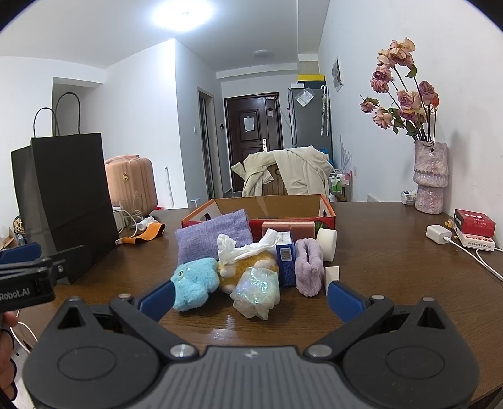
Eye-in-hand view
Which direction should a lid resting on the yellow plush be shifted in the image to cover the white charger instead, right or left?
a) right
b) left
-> a) right
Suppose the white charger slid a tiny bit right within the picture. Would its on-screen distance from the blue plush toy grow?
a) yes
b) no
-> a) yes
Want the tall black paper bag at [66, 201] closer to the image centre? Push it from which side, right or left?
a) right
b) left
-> b) left
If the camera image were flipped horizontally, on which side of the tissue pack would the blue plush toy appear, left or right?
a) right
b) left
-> a) right
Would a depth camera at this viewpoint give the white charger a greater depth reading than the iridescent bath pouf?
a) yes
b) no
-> a) yes
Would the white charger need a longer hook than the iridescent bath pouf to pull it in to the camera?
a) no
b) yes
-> b) yes
